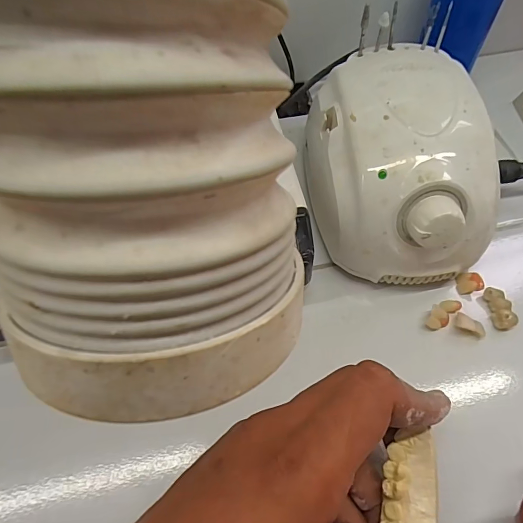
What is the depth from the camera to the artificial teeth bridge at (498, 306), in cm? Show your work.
Edges: (489, 287), (508, 330)
Physical span parallel to the image plane ≈ 2.9 cm
Span in the image = sqrt((508 - 489)^2 + (330 - 287)^2) = 47 px
Focal length ≈ 390 px
Depth = focal length * physical span / span in the image = 390 * 2.9 / 47 = 24.1 cm
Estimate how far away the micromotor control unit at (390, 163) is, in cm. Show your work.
Edges: (401, 43), (401, 284)
Physical span parallel to the image plane ≈ 15.3 cm
Span in the image = 284 - 43 = 241 px
Depth = focal length * physical span / span in the image = 390 * 15.3 / 241 = 24.8 cm
